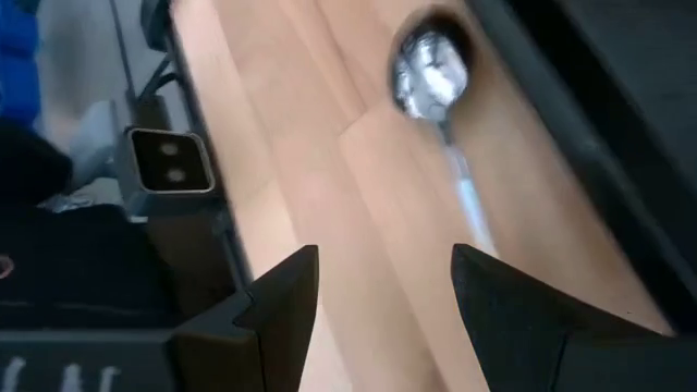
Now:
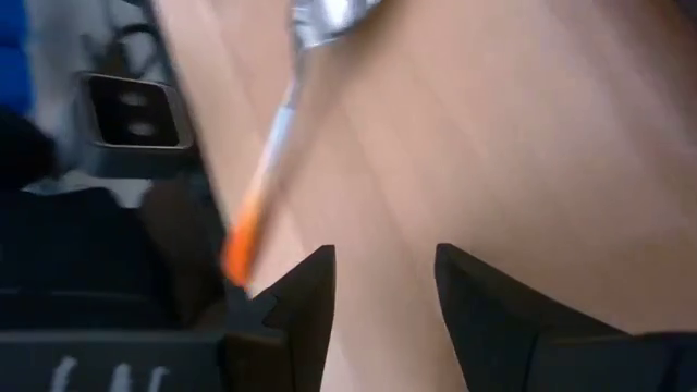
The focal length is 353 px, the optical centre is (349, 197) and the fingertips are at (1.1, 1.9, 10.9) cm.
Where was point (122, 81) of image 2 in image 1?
[160, 134]
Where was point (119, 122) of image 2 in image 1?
[157, 170]
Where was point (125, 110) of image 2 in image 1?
[162, 159]
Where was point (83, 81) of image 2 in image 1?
[128, 134]
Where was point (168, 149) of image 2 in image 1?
[199, 193]
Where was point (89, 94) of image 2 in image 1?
[133, 146]
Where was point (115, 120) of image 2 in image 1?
[154, 168]
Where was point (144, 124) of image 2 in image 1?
[177, 171]
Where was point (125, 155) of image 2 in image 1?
[165, 199]
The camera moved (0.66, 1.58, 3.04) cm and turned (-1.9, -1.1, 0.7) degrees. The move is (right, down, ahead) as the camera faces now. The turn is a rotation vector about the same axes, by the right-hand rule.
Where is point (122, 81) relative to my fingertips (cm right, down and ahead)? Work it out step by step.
In image 1: (160, 134)
Lens distortion: small
Corrected for the turn = (160, 134) rotated by (1.9, 1.1, -0.7) degrees = (167, 125)
Disparity in x = 167 − 122 = 45 px
Pixels from centre = 167 − 349 = -182 px
Depth = (focal length × move right − pixels from centre × move ahead) / disparity = (353 × 0.66 − (-182) × 3.04) / 45 = (232.98 − (-553.28)) / 45 = 786.26 / 45 = 17.5 cm
Right of the camera ≈ -11.4 cm
Down from the camera ≈ -5.9 cm
From the fingertips = (right, down, depth) − fingertips = (-11.4, -5.9, 17.5) − (1.1, 1.9, 10.9) = (-12.5, -7.8, 6.6) cm
Would closing now pinch that exact spot? no
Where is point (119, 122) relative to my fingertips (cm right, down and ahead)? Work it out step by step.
In image 1: (157, 170)
Lens distortion: small
Corrected for the turn = (157, 170) rotated by (1.9, 1.1, -0.7) degrees = (165, 161)
Disparity in x = 165 − 119 = 46 px
Pixels from centre = 165 − 349 = -184 px
Depth = (focal length × move right − pixels from centre × move ahead) / disparity = (353 × 0.66 − (-184) × 3.04) / 46 = (232.98 − (-559.36)) / 46 = 792.34 / 46 = 17.2 cm
Right of the camera ≈ -11.4 cm
Down from the camera ≈ -3.7 cm
From the fingertips = (right, down, depth) − fingertips = (-11.4, -3.7, 17.2) − (1.1, 1.9, 10.9) = (-12.5, -5.6, 6.3) cm
Would closing now pinch that exact spot? no
